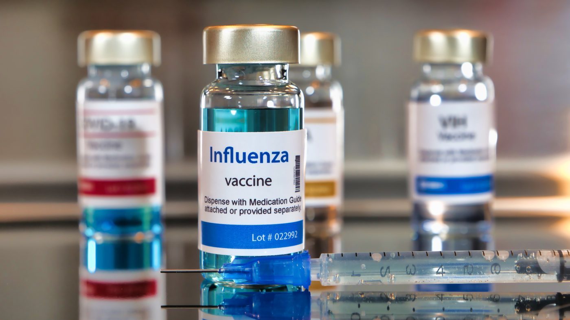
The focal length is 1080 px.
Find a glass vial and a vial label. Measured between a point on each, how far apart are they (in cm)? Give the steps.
Glass vial: pixel (250, 146), depth ≈ 23.3 cm
Vial label: pixel (251, 192), depth ≈ 23.4 cm
Gap in the image plane ≈ 1.0 cm
Depth gap = 23.4 - 23.3 = 0.1 cm
Distance = √(gap in the image plane² + depth gap²) = √(1.0² + 0.1²) = 1.0 cm
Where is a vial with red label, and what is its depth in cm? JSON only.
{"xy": [119, 134], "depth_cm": 30.1}
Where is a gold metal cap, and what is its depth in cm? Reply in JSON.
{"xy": [251, 44], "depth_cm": 23.2}
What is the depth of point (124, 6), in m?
0.357
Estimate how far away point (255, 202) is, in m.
0.234
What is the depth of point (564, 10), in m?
0.357
